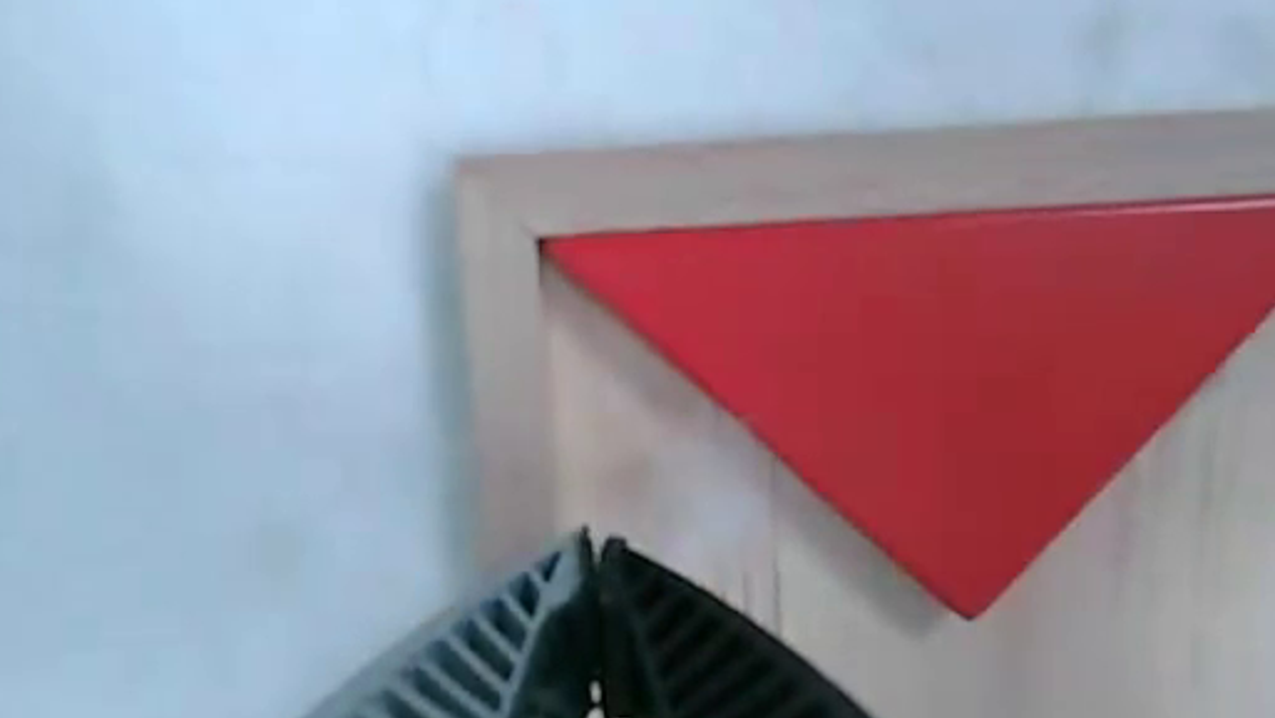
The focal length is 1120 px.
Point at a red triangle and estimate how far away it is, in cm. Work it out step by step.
Position in the image: (970, 351)
Opposite edges: (958, 214), (979, 611)
Size in the image = √((979 - 958)² + (611 - 214)²) = 398 px
Actual size ≈ 4.8 cm
Depth = focal length × actual size / size in the image = 1120 × 4.8 / 398 = 13.5 cm
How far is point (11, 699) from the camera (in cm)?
14.4
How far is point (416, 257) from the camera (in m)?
0.136
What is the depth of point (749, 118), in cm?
13.4
